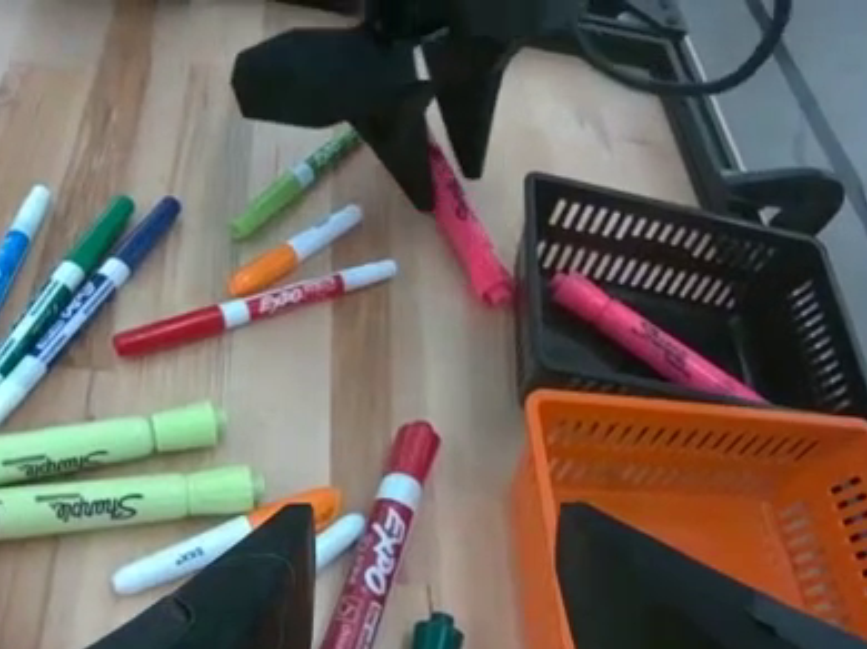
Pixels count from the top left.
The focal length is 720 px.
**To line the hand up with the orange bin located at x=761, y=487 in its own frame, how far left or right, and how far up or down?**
right by 16.3 centimeters, down by 9.1 centimeters

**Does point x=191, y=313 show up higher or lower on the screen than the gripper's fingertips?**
higher

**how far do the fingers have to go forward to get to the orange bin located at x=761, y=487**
18.8 centimeters

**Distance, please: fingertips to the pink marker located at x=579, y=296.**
27.2 centimeters

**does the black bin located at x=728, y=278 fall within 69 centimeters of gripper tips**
yep

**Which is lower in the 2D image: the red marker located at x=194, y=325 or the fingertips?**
the fingertips

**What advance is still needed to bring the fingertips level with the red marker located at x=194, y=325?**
20.2 centimeters

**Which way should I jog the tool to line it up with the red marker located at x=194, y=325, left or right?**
left

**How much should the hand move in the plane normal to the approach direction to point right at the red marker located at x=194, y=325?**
left by 8.4 centimeters, down by 2.1 centimeters

